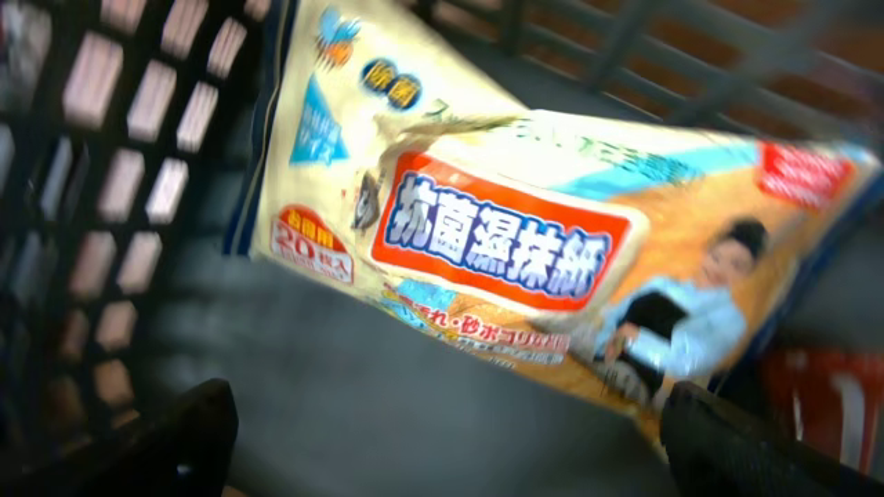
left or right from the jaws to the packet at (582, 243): right
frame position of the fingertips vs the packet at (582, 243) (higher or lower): lower
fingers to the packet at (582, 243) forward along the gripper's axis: 7.0 centimeters
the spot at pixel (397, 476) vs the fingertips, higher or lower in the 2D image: lower
